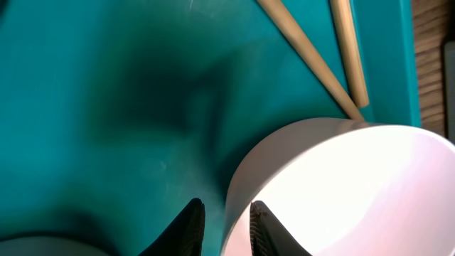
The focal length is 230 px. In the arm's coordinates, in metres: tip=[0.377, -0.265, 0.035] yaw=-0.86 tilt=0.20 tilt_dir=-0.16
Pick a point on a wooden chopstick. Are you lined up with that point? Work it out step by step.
Wooden chopstick: pixel (332, 86)
Where the gripper would land: (216, 167)
Offset right in the picture ≈ 0.060 m
Offset up in the picture ≈ 0.046 m
Picture right, in the arm's axes = (cos(yaw), sin(yaw)) = (cos(-0.86), sin(-0.86)) = (0.652, -0.758)
Picture up, in the arm's axes = (-sin(yaw), cos(yaw)) = (0.758, 0.652)
Move = offset right · picture right + offset up · picture up = 0.060 · (0.652, -0.758) + 0.046 · (0.758, 0.652) = (0.074, -0.015) m
Goal = tip + move = (0.377, -0.265) + (0.074, -0.015) = (0.451, -0.280) m
Length of the move = √(0.074² + (-0.015)²) = 0.076 m
Lined up (within 0.02 m)? 0.076 ≥ 0.02, so no
